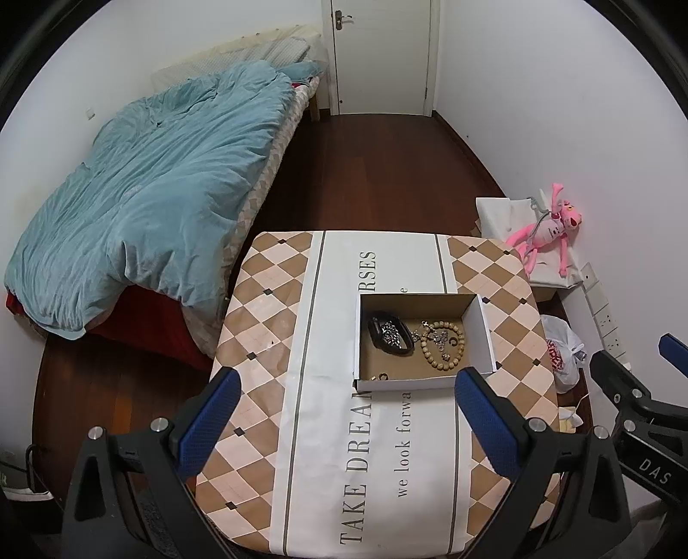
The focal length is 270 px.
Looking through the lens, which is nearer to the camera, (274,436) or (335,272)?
(274,436)

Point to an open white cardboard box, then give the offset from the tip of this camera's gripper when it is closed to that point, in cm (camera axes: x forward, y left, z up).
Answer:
(483,331), offset (19.2, -18.8, -1.9)

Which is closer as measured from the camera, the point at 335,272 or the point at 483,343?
the point at 483,343

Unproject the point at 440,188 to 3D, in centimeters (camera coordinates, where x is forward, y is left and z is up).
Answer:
(133.2, -53.0, 58.2)

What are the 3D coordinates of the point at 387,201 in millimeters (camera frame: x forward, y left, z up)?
(1272, -209, 461)

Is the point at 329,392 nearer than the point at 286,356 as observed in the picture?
Yes

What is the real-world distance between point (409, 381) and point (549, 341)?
683 mm

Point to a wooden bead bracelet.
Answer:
(443, 346)

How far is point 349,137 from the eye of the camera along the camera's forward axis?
1.724m

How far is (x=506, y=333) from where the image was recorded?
38.7 cm

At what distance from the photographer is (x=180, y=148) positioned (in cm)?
62.7

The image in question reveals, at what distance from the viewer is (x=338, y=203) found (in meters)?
1.274

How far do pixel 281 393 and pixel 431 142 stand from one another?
1956 millimetres

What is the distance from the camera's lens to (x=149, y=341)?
0.569 meters

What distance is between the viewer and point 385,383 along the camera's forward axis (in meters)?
0.305

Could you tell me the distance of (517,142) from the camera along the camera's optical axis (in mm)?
930

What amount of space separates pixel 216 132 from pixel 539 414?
3.377 ft

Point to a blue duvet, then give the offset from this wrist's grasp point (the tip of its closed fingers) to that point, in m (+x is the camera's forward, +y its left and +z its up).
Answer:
(150,206), offset (0.242, 0.363, 0.194)

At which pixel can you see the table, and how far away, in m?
(267, 310), 0.432 m

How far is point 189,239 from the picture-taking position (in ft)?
1.287

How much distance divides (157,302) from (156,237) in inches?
5.98
